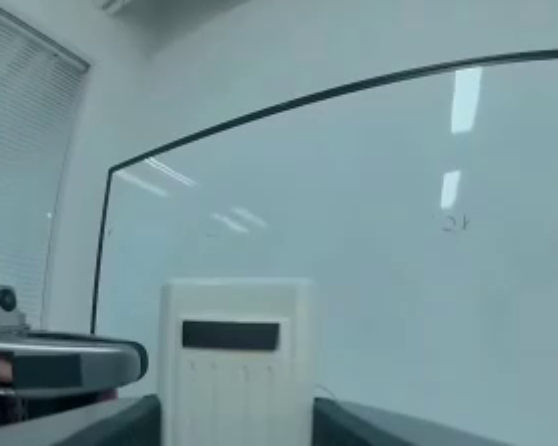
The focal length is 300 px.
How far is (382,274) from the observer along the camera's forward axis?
0.481 meters

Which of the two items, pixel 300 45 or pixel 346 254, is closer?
pixel 346 254

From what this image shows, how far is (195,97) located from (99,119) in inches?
18.40

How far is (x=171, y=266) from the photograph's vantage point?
667 mm

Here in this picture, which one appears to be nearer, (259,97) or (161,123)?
(259,97)

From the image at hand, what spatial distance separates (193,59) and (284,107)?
95.1cm

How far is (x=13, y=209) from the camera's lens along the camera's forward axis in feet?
2.833

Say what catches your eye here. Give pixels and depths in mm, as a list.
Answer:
- white rectangular plastic eraser (233, 380): 92 mm
- large white black-framed whiteboard (390, 282): 472 mm

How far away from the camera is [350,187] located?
0.541 m

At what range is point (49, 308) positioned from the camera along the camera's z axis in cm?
94.2

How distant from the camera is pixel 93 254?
1.145 meters

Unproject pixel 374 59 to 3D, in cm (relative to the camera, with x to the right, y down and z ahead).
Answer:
(31.7, -53.1, 93.2)

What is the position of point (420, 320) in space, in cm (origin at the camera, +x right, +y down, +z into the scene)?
(22.0, 14.5, 43.9)

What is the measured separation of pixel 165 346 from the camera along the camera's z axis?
3.68 inches

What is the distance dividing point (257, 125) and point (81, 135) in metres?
0.952

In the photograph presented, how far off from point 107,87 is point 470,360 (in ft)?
5.401

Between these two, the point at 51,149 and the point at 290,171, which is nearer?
the point at 290,171

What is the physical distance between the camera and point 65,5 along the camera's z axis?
1059mm
